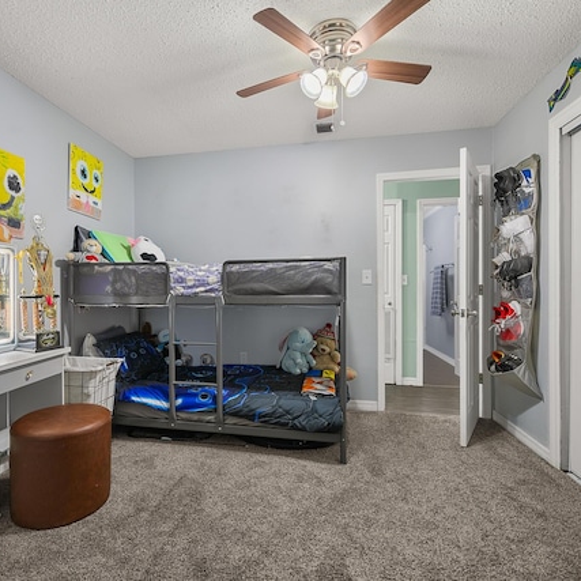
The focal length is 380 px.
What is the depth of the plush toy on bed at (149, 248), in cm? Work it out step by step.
Endpoints: (130, 254), (165, 254)
True span ≈ 30.4 cm
Span in the image = 165 - 130 = 35 px
Distance from the camera = focal length · true span / span in the image = 380 · 30.4 / 35 = 330.1 cm
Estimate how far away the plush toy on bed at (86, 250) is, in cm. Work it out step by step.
Endpoints: (66, 258), (106, 259)
True span ≈ 30.7 cm
Span in the image = √((106 - 66)² + (259 - 258)²) = 40 px
Distance from the camera = focal length · true span / span in the image = 380 · 30.7 / 40 = 291.6 cm
